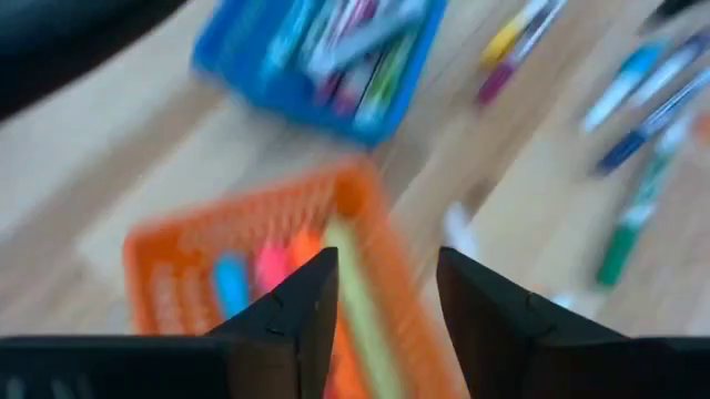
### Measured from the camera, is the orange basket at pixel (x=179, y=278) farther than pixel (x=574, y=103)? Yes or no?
No.

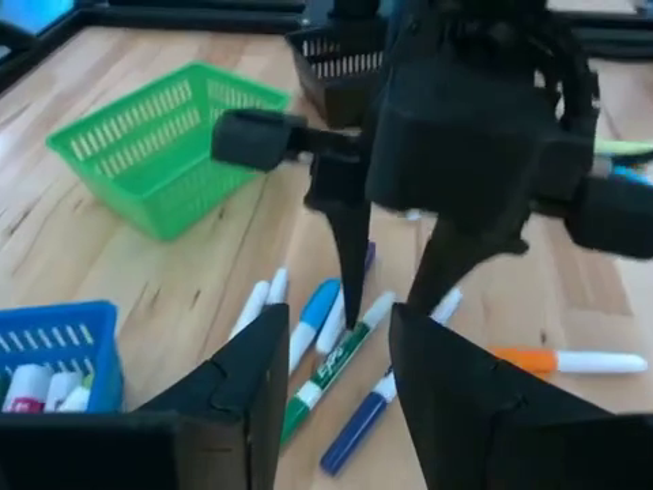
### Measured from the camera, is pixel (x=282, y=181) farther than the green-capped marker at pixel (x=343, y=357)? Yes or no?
Yes.

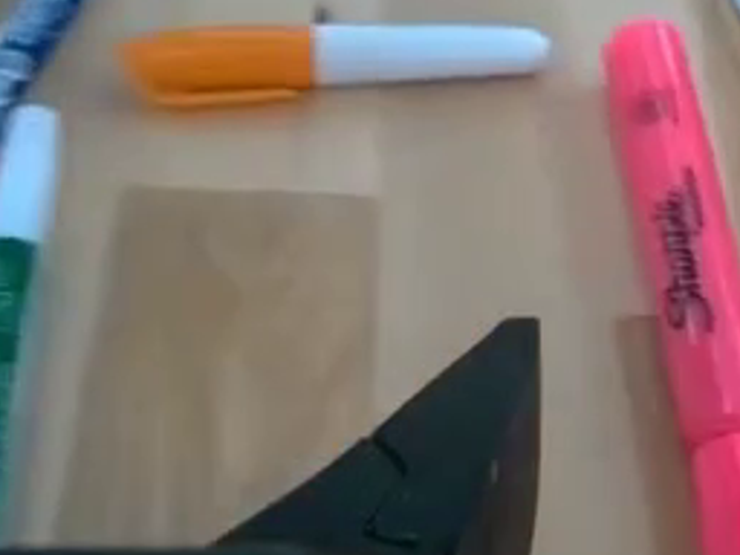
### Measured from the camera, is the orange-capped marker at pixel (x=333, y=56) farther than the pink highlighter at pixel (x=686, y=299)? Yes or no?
Yes.

